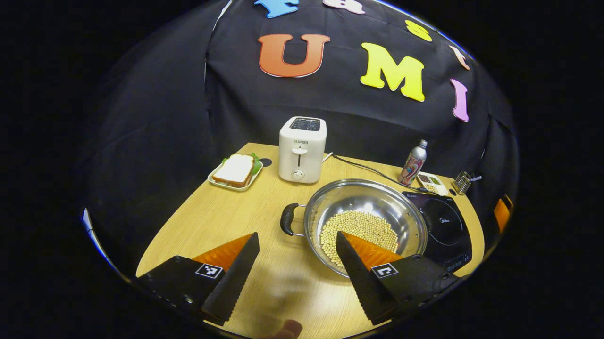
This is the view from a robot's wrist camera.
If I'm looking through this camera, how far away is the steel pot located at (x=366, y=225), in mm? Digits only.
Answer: 294
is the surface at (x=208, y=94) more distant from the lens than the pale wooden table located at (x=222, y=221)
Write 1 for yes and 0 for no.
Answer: 1
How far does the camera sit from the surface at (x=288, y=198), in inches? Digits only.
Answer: 14.3
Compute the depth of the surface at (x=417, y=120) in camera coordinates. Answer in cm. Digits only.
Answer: 52.1
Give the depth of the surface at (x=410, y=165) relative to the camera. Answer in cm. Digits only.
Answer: 39.2
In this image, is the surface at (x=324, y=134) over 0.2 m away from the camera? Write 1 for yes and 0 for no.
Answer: 1
